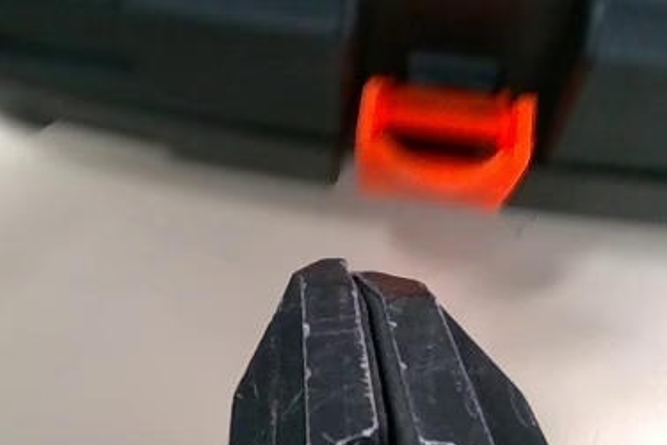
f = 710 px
Input: The orange latch length? No need to be exact. Don't use digits.
Output: three centimetres
Input: i wonder if the orange latch is wider than 4 centimetres
Output: no
Input: Depth reading at the orange latch? No need to be exact. Don't use digits.
Output: twelve centimetres
